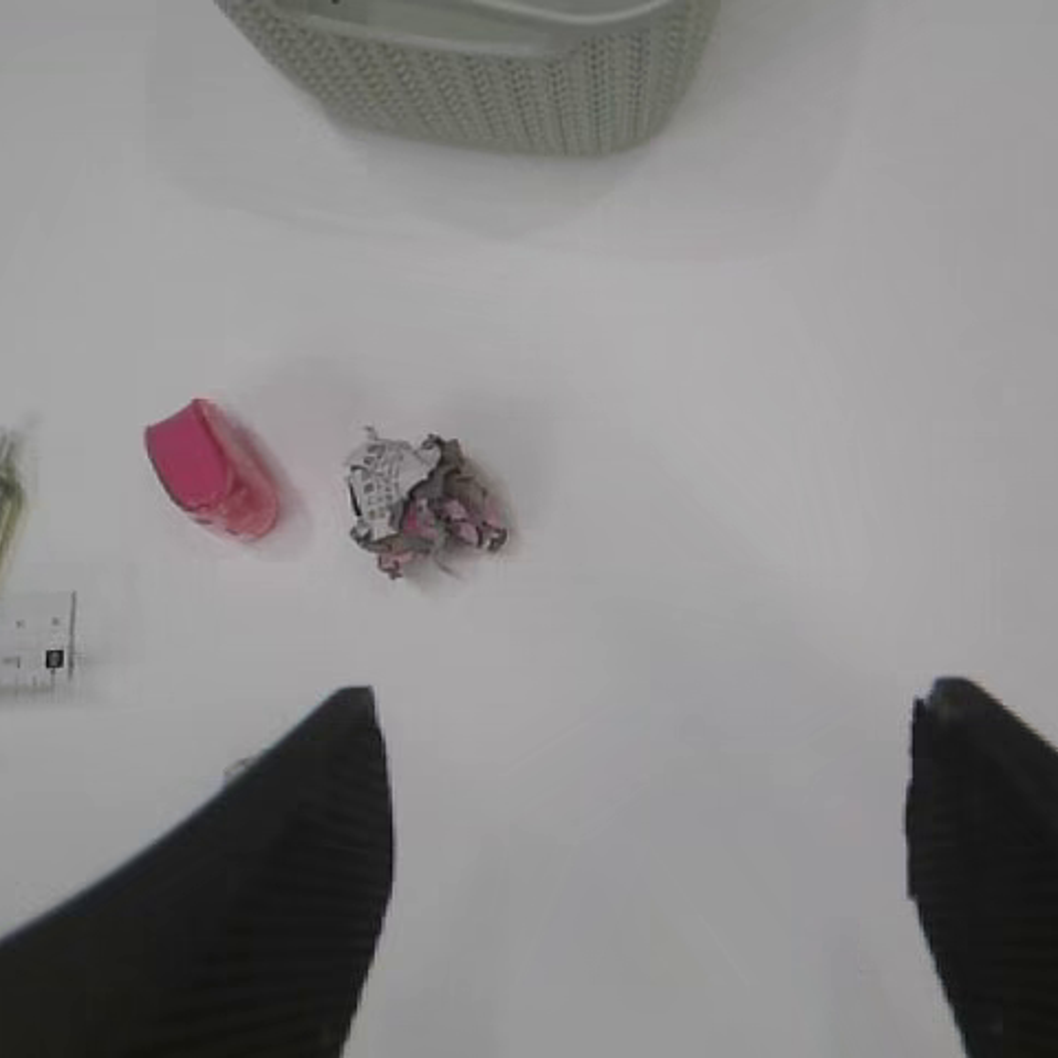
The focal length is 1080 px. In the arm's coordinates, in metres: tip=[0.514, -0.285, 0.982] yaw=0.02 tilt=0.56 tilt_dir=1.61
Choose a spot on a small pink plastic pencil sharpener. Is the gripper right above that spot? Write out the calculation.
Small pink plastic pencil sharpener: pixel (212, 472)
Spot straight below the gripper: (640, 667)
Gap right in the image ≈ -0.115 m
Gap up in the image ≈ 0.053 m
Image right, in the arm's axes = (cos(yaw), sin(yaw)) = (cos(0.02), sin(0.02)) = (1.000, 0.020)
Image up, in the arm's axes = (-sin(yaw), cos(yaw)) = (-0.020, 1.000)
Move = gap right × image right + gap up × image up = -0.115 × (1.000, 0.020) + 0.053 × (-0.020, 1.000) = (-0.116, 0.051) m
New position = tip + move = (0.514, -0.285) + (-0.116, 0.051) = (0.398, -0.234) m
Distance to move = √((-0.116)² + 0.051²) = 0.127 m
Lined up (within 0.02 m)? 0.127 ≥ 0.02, so no
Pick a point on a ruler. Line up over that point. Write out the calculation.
Ruler: pixel (20, 649)
Spot straight below the gripper: (640, 667)
Gap right in the image ≈ -0.175 m
Gap up in the image ≈ 0.007 m
Image right, in the arm's axes = (cos(yaw), sin(yaw)) = (cos(0.02), sin(0.02)) = (1.000, 0.020)
Image up, in the arm's axes = (-sin(yaw), cos(yaw)) = (-0.020, 1.000)
Move = gap right × image right + gap up × image up = -0.175 × (1.000, 0.020) + 0.007 × (-0.020, 1.000) = (-0.175, 0.004) m
New position = tip + move = (0.514, -0.285) + (-0.175, 0.004) = (0.339, -0.281) m
Distance to move = √((-0.175)² + 0.004²) = 0.175 m
Lined up before moving (within 0.02 m)? 0.175 ≥ 0.02, so no
